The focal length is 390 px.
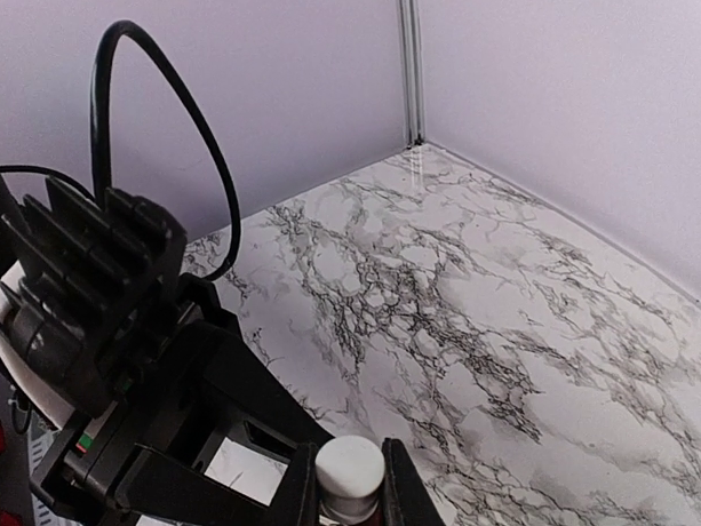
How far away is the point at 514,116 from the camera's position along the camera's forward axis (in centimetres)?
60.4

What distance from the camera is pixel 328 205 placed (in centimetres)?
65.5

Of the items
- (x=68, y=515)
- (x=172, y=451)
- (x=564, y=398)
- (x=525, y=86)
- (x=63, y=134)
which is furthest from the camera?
(x=525, y=86)

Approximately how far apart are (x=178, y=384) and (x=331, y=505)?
60mm

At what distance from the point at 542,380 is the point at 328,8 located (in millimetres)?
663

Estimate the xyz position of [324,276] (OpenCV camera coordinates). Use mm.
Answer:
(-35, 18, 529)

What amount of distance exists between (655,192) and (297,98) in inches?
23.79

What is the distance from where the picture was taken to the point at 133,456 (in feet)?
0.303

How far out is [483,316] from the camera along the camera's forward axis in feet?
1.459

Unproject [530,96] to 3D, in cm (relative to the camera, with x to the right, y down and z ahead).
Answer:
(29.1, -26.7, 55.5)

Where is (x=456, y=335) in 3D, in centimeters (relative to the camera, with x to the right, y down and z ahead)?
(12.0, 8.2, 43.1)

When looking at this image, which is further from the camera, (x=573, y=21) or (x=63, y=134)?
(x=63, y=134)

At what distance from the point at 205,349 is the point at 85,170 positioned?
1.870 ft

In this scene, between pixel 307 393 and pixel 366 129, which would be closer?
pixel 307 393

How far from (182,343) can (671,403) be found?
46.7 cm

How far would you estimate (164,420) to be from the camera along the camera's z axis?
10.5 cm

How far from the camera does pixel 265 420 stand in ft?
0.370

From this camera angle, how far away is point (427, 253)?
0.538 metres

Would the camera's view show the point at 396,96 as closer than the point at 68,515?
No

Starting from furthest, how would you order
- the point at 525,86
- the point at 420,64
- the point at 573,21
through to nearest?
the point at 420,64 → the point at 525,86 → the point at 573,21

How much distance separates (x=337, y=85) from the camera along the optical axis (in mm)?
695

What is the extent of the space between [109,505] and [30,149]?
59.7cm

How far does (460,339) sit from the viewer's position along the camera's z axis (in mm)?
425
